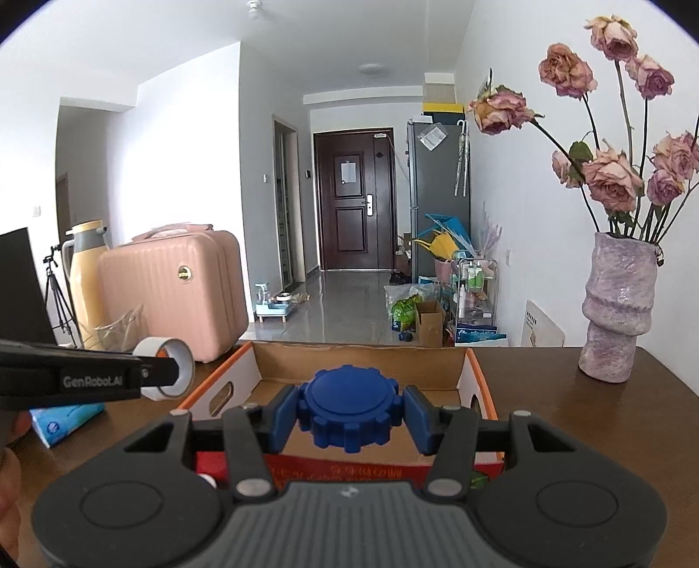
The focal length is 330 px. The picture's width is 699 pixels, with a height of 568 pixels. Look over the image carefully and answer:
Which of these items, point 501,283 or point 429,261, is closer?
point 501,283

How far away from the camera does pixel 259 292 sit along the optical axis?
304.2 centimetres

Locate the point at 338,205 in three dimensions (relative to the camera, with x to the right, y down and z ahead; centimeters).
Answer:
(-19.2, -163.9, 462.0)

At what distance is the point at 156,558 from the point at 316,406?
0.307ft

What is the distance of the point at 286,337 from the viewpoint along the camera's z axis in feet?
8.877

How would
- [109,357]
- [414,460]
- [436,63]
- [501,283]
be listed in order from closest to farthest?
[109,357]
[414,460]
[501,283]
[436,63]

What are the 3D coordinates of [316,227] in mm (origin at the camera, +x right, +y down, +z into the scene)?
(-526, -1337, 4774)

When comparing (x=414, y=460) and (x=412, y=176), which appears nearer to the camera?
(x=414, y=460)

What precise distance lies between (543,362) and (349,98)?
4.525 metres

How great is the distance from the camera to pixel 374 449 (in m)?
0.351

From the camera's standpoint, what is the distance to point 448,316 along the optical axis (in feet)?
7.569

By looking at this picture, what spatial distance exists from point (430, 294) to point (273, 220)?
1848 mm

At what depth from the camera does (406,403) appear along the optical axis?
4.79 inches

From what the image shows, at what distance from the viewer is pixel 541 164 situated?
42.96 inches

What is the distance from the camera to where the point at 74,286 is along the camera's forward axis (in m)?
0.549

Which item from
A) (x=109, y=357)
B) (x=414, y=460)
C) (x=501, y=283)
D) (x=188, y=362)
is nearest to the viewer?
(x=109, y=357)

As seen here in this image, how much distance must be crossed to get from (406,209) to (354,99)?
1791 millimetres

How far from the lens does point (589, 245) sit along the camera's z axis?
808 millimetres

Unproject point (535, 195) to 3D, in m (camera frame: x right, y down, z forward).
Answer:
(0.825, -0.542, 1.216)

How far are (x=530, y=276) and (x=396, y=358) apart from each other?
1211 mm

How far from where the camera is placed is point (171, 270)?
49.1 cm

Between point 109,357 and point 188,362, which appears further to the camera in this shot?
point 188,362

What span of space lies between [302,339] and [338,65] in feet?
10.045
